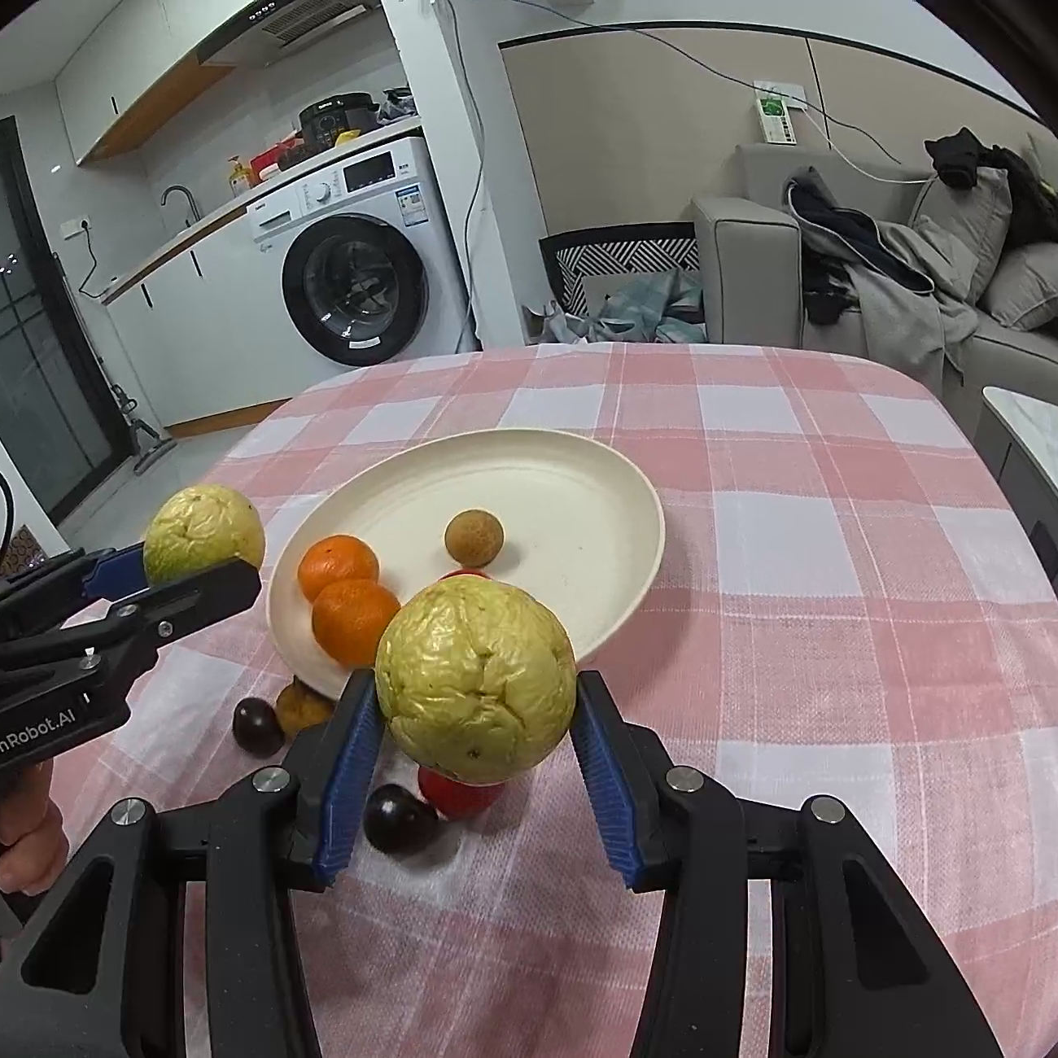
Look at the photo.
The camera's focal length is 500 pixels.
The small brown fruit measures 2.9 centimeters across.
The distance from the small brown fruit at x=474, y=536 to the dark plum at x=400, y=819 is 14.0 centimeters.
From the camera's viewpoint, the farther of the small brown fruit and the dark plum is the small brown fruit.
